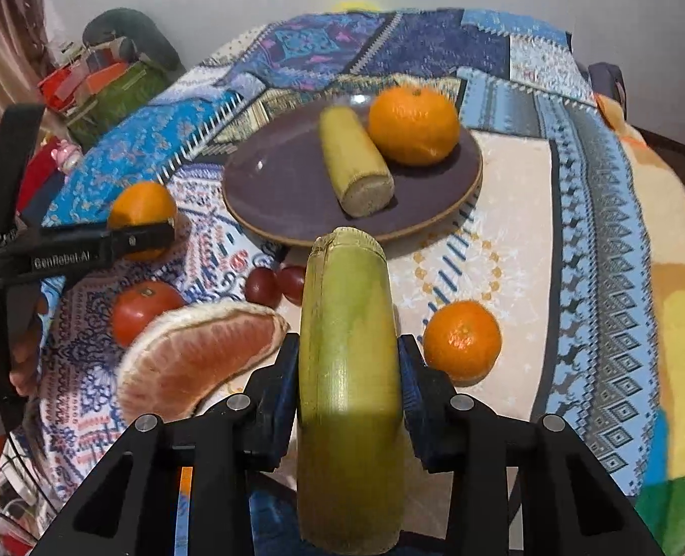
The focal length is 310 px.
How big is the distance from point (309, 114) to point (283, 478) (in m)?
0.283

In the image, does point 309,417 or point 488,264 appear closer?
point 309,417

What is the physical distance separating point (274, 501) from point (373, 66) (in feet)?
1.478

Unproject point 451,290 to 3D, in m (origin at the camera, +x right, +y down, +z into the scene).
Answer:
(0.060, 0.007, 0.164)

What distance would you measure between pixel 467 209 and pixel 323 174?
10.6 cm

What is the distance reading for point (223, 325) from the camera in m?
0.141

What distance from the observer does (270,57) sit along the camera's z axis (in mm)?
353

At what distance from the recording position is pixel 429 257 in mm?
174

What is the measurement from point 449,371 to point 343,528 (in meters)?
0.079

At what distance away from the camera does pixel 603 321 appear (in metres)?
0.132

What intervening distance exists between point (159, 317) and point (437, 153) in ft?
0.640

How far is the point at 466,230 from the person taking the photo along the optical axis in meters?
0.181

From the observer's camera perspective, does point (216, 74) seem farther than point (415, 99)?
Yes

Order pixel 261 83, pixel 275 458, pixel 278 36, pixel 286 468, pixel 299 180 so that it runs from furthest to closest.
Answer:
pixel 278 36 > pixel 261 83 > pixel 299 180 > pixel 286 468 > pixel 275 458

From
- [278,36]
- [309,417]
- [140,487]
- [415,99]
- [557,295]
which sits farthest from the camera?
[278,36]

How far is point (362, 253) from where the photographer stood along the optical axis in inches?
4.62

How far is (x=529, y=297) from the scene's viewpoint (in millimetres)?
152

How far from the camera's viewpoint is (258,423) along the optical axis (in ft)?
0.239

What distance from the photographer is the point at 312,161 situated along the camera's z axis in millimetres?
233

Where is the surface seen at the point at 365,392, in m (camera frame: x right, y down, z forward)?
(0.007, 0.035, 0.092)

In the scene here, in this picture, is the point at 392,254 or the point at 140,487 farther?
the point at 392,254

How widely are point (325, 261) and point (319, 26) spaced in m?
0.518

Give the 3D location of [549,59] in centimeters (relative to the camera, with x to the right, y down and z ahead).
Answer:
(29.1, -30.5, 28.2)
